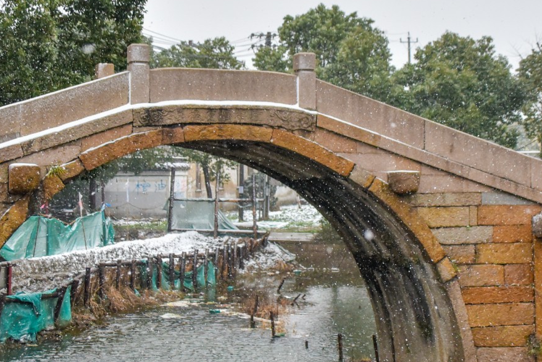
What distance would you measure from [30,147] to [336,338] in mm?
9006

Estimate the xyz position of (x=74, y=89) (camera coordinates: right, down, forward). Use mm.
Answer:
(-2268, -1063, 9672)

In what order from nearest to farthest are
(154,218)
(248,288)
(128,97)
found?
1. (128,97)
2. (248,288)
3. (154,218)

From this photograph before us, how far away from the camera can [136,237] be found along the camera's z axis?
31.9 metres

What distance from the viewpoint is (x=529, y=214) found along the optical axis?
10.8 meters

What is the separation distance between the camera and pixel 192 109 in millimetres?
10073

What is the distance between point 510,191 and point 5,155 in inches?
243

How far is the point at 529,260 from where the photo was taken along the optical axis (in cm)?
1075

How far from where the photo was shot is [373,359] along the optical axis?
14865mm

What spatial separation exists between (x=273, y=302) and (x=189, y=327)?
3.87m

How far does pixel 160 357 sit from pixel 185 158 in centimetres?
2844

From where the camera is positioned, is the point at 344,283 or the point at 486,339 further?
the point at 344,283

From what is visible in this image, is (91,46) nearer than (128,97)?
No

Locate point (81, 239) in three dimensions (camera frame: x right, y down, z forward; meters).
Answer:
(-4.99, 1.54, 22.39)

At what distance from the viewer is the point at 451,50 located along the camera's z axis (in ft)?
114

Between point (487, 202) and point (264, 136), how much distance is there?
3.01m

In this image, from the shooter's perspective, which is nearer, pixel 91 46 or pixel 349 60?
pixel 91 46

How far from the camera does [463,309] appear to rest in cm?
1058

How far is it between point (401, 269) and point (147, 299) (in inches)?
390

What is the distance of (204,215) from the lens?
30540 millimetres

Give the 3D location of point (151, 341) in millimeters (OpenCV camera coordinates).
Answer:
(-2248, 3002, 16082)

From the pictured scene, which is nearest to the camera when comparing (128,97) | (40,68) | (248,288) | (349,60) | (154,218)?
(128,97)

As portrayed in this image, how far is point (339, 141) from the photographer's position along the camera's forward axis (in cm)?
1044
